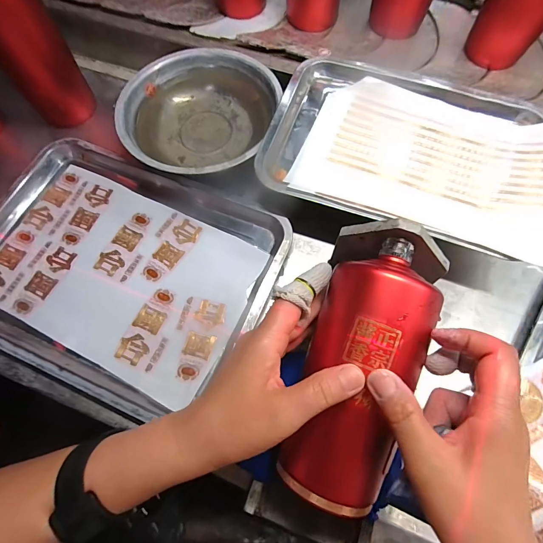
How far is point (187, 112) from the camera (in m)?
0.41
